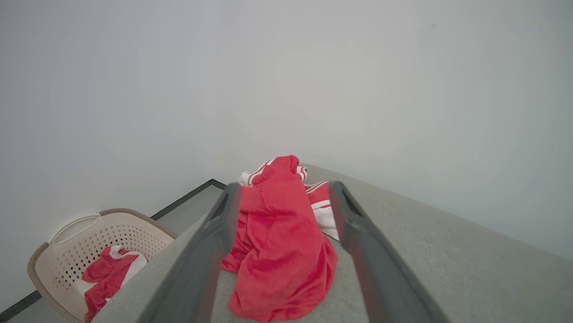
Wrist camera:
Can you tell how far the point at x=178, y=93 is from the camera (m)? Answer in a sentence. The z-distance from the camera to the point at x=178, y=93 is 0.685 metres.
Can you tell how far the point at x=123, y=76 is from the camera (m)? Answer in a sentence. The z-distance from the camera to the point at x=123, y=76 is 0.532 metres.
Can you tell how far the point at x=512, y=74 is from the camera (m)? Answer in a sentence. The z-distance from the camera to the point at x=512, y=74 is 0.435 metres.
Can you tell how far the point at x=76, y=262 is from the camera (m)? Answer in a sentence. The z-distance from the camera to the point at x=76, y=262 is 0.541 metres.
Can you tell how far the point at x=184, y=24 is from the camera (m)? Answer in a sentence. The z-distance from the camera to the point at x=184, y=24 is 0.618 metres.
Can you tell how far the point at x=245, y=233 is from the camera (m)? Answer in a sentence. The z-distance from the camera to the point at x=245, y=233 is 0.264 metres.
